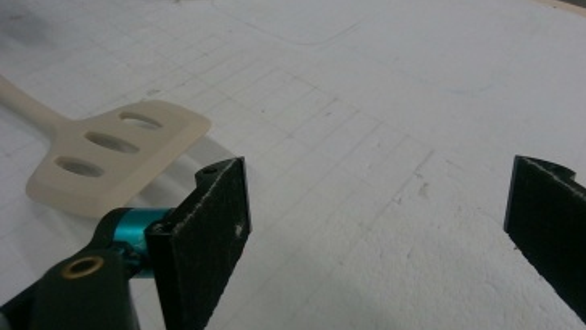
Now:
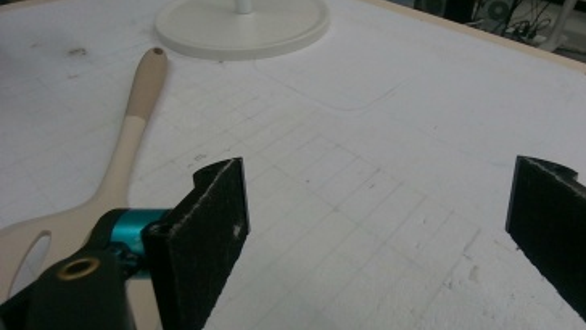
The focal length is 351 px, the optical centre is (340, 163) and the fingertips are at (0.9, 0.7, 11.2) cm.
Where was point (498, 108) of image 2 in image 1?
[461, 41]
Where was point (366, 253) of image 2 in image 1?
[318, 174]
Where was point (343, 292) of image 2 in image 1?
[293, 209]
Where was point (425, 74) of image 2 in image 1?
[391, 10]
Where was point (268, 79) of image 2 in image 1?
[226, 17]
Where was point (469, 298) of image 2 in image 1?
[417, 211]
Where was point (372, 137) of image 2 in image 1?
[331, 69]
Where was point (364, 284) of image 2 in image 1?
[314, 200]
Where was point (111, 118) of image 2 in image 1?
[59, 57]
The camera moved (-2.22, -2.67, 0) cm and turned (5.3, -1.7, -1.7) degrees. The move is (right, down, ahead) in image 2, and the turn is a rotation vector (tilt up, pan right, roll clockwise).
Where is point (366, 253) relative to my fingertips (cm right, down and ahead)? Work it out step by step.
Match in image 1: (318, 174)
Lens distortion: small
With the camera's turn undone = (318, 174) rotated by (-5.3, 1.7, 1.7) degrees = (328, 206)
Disparity in y = 206 - 253 = -47 px
Pixels from centre = 206 - 163 = 43 px
Depth = (focal length * move down - pixels from centre * move ahead) / disparity = (351 * (-2.67) - 43 * 0) / (-47) = (-937.17 - 0) / (-47) = -937.17 / (-47) = 19.9 cm
Right of the camera = (x - centre x) * depth / focal length = (366 - 340) * 19.9 / 351 = 1.5 cm
Down from the camera = (y - centre y) * depth / focal length = (253 - 163) * 19.9 / 351 = 5.1 cm
From the fingertips = (right, down, depth) - fingertips = (1.5, 5.1, 19.9) - (0.9, 0.7, 11.2) = (0.6, 4.4, 8.7) cm
Would closing now pinch that exact spot? no
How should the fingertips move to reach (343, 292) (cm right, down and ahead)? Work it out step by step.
Match in image 1: (293, 209)
Lens distortion: small
With the camera's turn undone = (293, 209) rotated by (-5.3, 1.7, 1.7) degrees = (301, 241)
Disparity in y = 241 - 292 = -51 px
Pixels from centre = 241 - 163 = 78 px
Depth = (focal length * move down - pixels from centre * move ahead) / disparity = (351 * (-2.67) - 78 * 0) / (-51) = (-937.17 - 0) / (-51) = -937.17 / (-51) = 18.4 cm
Right of the camera = (x - centre x) * depth / focal length = (343 - 340) * 18.4 / 351 = 0.2 cm
Down from the camera = (y - centre y) * depth / focal length = (292 - 163) * 18.4 / 351 = 6.8 cm
From the fingertips = (right, down, depth) - fingertips = (0.2, 6.8, 18.4) - (0.9, 0.7, 11.2) = (-0.7, 6.1, 7.2) cm
Would closing now pinch that exact spot? no
